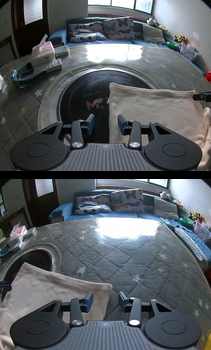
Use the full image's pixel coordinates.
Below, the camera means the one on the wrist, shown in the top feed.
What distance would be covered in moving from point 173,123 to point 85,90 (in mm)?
214

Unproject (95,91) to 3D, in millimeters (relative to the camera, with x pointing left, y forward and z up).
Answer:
(22, 228, -13)

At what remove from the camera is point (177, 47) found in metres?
1.648

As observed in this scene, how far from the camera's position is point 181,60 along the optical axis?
456 millimetres

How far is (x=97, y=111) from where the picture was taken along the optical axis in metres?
0.188

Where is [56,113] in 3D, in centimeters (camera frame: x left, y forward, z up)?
(9.8, 17.7, -5.5)

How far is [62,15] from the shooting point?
1383mm

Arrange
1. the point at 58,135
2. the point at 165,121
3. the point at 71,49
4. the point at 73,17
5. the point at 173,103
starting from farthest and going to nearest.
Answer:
the point at 73,17, the point at 71,49, the point at 173,103, the point at 165,121, the point at 58,135

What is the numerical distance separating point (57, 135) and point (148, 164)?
0.225 feet

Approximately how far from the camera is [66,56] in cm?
34.5

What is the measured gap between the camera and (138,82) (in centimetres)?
26.4

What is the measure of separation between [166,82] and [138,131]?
26.0cm

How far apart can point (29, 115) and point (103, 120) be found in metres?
0.162

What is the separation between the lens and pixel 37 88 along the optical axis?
0.712 feet

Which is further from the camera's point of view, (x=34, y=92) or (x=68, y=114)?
(x=34, y=92)

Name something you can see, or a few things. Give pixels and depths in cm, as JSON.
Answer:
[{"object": "dark round inset", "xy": [85, 95], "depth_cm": 21.8}, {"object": "cream garment", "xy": [152, 109], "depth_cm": 19.3}]

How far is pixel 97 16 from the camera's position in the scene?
69.03 inches

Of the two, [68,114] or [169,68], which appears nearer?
[68,114]
